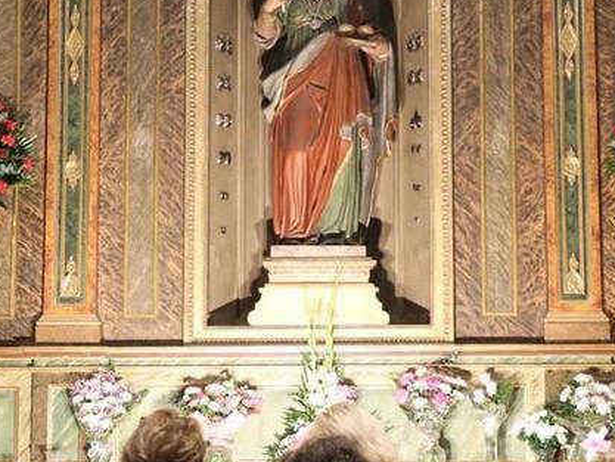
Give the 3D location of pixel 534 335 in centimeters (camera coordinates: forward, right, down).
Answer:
(890, 134, 62)

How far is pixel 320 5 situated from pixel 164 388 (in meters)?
2.62

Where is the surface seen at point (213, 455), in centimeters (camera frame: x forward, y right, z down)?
(850, -54, 127)

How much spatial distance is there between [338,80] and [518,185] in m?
1.33

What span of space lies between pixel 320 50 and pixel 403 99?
0.63 metres

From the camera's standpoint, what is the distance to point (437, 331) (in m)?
8.92

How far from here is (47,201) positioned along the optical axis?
354 inches

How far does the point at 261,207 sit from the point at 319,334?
1.14m

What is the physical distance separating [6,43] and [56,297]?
62.2 inches

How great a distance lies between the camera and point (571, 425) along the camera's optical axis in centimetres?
856

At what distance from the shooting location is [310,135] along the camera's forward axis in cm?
940

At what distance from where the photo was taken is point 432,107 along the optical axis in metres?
9.19

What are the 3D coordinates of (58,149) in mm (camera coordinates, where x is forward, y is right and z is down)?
(9017, -1502, -489)

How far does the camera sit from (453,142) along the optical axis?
29.9ft

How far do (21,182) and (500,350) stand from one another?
297cm

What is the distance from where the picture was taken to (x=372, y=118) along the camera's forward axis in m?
9.53

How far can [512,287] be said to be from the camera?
29.4 feet

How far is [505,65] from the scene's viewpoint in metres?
9.13
